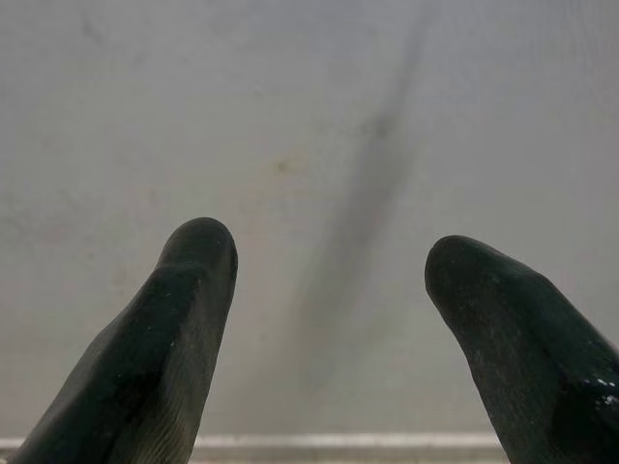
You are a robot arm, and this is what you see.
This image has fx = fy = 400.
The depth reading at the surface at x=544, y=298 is 6.7 centimetres.
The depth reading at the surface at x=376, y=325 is 43.5 centimetres.
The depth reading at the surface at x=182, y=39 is 24.5 centimetres.
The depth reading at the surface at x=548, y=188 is 30.9 centimetres.
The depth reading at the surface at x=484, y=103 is 26.7 centimetres.
